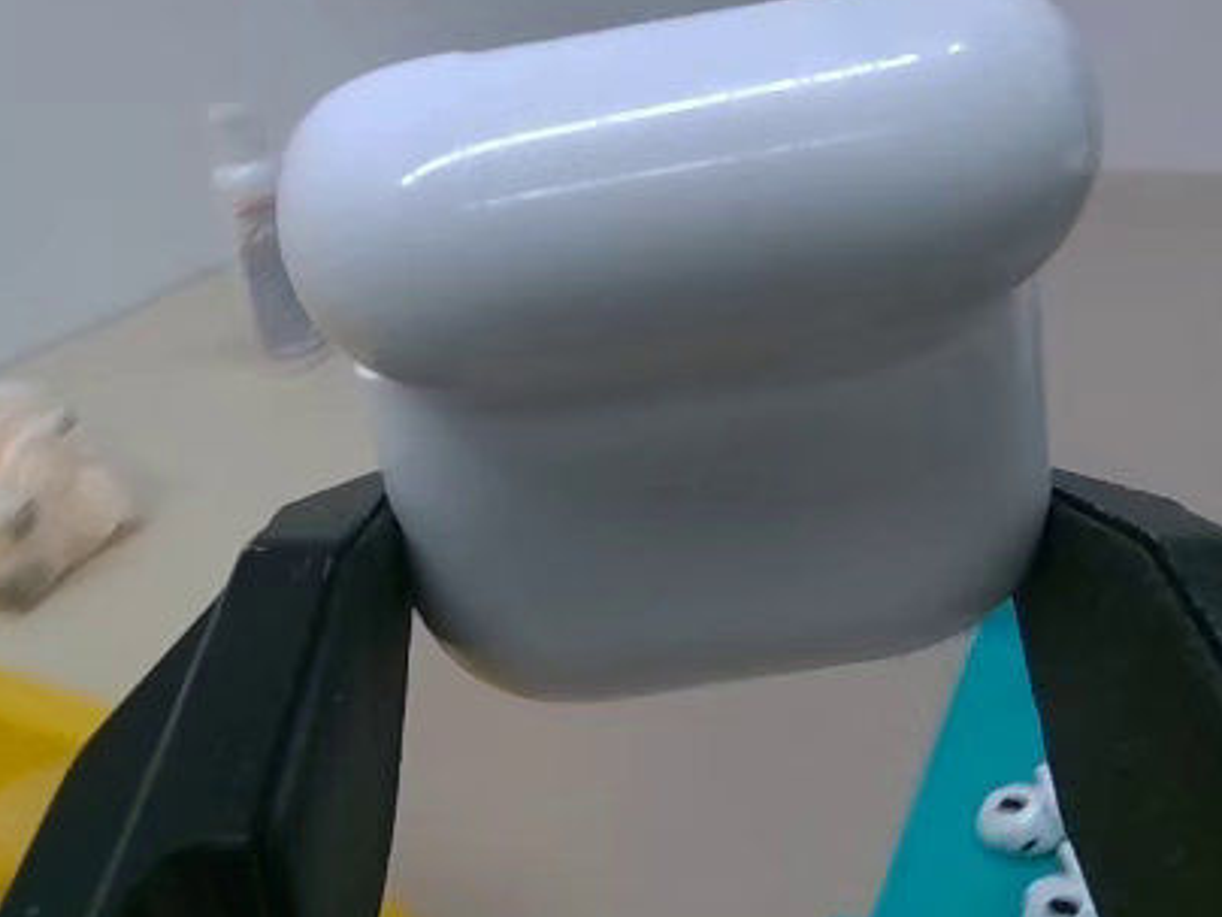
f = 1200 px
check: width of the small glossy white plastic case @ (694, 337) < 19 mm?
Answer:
Nope.
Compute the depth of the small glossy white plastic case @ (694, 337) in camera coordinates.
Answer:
0.072 m.
